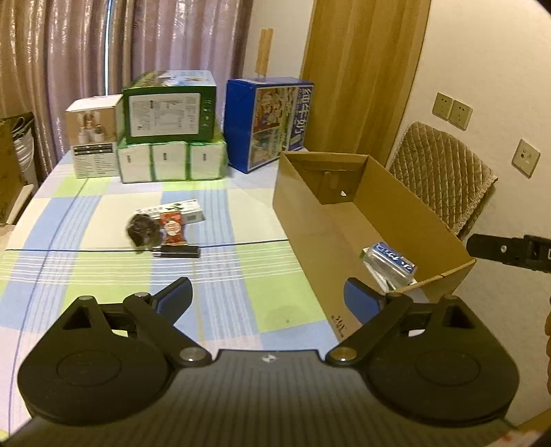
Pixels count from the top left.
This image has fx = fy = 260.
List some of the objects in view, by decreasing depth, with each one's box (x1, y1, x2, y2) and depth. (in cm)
- wall socket: [432, 92, 453, 120], 72.3 cm
- quilted beige chair: [389, 122, 497, 238], 70.2 cm
- wall socket: [449, 100, 472, 131], 66.1 cm
- blue milk carton box: [224, 77, 314, 173], 58.7 cm
- open cardboard box: [273, 152, 476, 339], 57.4 cm
- small white box: [190, 143, 226, 180], 56.1 cm
- small white box: [151, 142, 187, 181], 53.2 cm
- small white box: [117, 144, 153, 183], 50.7 cm
- green box: [123, 70, 216, 144], 46.0 cm
- small white box: [136, 199, 205, 224], 45.9 cm
- brown white box: [66, 94, 124, 178], 45.4 cm
- red snack packet: [159, 211, 187, 245], 42.7 cm
- black marker: [152, 245, 200, 258], 40.3 cm
- silver blue package: [362, 242, 417, 292], 35.1 cm

